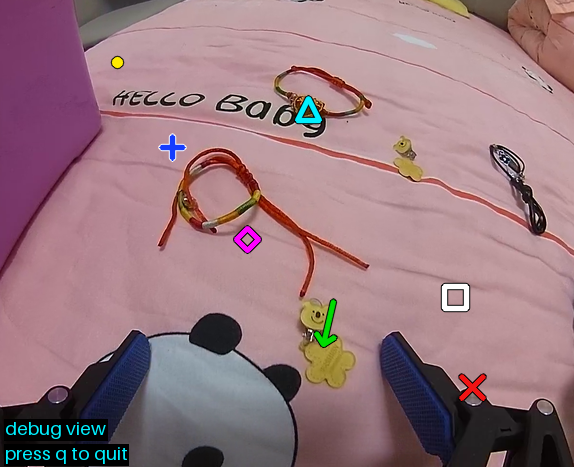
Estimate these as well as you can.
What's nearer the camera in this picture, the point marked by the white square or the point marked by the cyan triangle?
The point marked by the white square.
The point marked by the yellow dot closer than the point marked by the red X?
No.
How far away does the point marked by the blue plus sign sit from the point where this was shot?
175mm.
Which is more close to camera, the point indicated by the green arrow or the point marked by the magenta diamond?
The point indicated by the green arrow.
